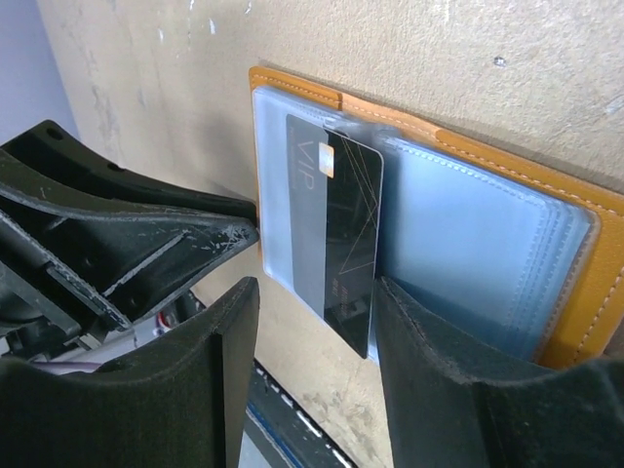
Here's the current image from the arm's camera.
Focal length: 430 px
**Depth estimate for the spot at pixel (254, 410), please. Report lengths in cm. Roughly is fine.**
36 cm

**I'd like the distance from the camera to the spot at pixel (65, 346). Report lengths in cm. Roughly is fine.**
42 cm

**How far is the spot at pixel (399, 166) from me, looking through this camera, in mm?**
127 mm

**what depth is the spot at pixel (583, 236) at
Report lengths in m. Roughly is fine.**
0.09 m

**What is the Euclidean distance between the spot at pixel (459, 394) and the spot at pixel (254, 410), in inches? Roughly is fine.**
13 in

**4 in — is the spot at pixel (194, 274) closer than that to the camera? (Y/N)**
N

